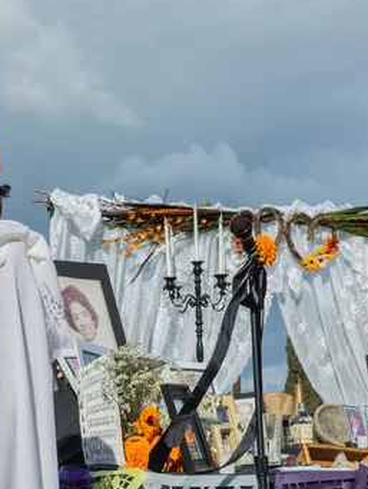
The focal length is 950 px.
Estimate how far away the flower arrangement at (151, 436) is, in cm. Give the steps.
Edge pixels: (146, 406), (146, 470)
Physical span ≈ 22.8 cm
Span in the image = 470 - 406 = 64 px
Depth = focal length · physical span / span in the image = 950 · 22.8 / 64 = 338.4 cm
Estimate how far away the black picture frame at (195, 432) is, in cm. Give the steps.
Edge pixels: (174, 383), (200, 473)
Physical span ≈ 32.9 cm
Span in the image = √((200 - 174)² + (473 - 383)²) = 94 px
Depth = focal length · physical span / span in the image = 950 · 32.9 / 94 = 332.5 cm
